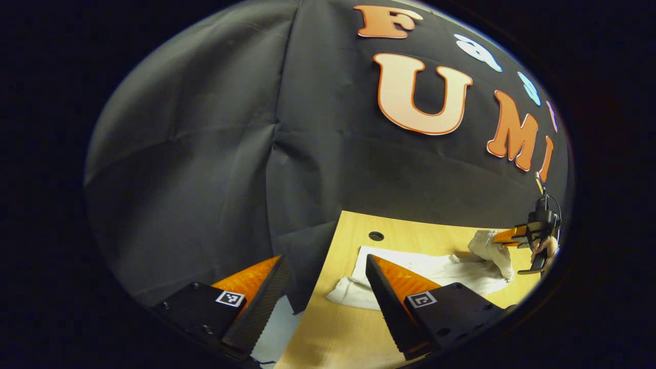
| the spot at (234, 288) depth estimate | 74 mm |
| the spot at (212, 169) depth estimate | 341 mm |
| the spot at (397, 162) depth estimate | 498 mm |
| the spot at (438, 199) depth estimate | 515 mm |
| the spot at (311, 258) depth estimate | 596 mm |
